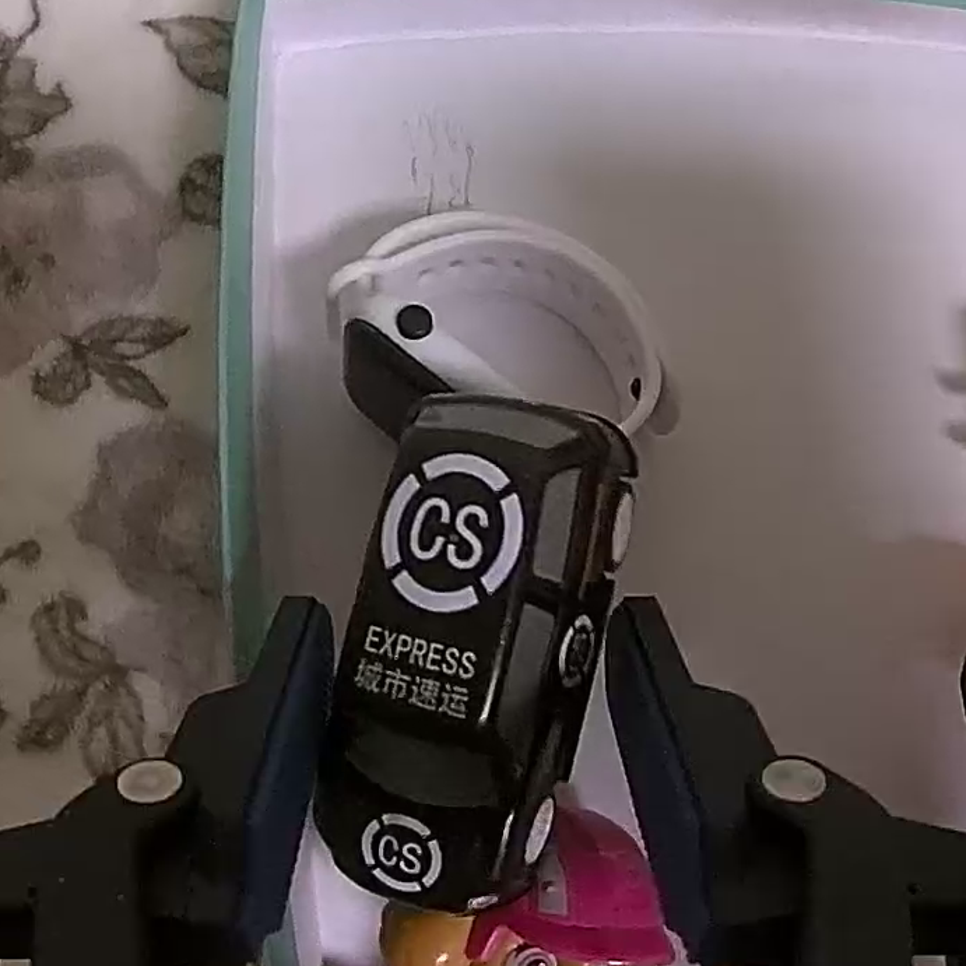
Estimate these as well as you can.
### If a depth image from this camera shows near things brighter, would the black toy car @ [483, 631] appear darker than the white watch @ [510, 309]?
no

### Which statement about distance from the camera is true: the black toy car @ [483, 631] is nearer or the white watch @ [510, 309] is nearer?
the black toy car is nearer

### In a NumPy image array indexed as img[row, col] with row 0 at the top, is the row index of the white watch @ [510, 309] smaller than that of the black toy car @ [483, 631]?
yes

